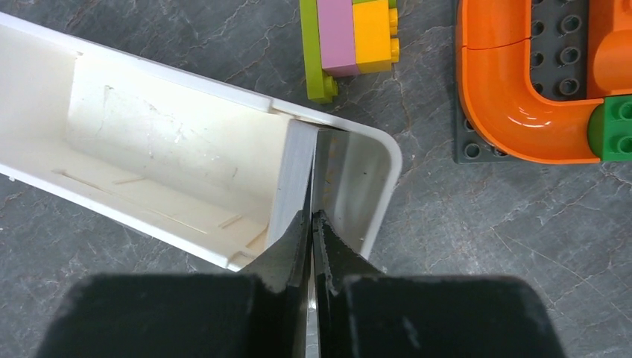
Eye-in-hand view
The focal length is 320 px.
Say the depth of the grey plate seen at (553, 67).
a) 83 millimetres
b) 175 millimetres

b) 175 millimetres

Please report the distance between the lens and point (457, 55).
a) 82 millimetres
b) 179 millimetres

b) 179 millimetres

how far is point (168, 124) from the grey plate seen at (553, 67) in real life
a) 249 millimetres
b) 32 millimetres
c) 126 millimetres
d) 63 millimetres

a) 249 millimetres

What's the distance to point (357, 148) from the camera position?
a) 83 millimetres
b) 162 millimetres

b) 162 millimetres

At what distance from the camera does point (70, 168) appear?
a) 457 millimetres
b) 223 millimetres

b) 223 millimetres

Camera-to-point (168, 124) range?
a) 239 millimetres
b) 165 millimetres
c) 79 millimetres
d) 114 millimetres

a) 239 millimetres

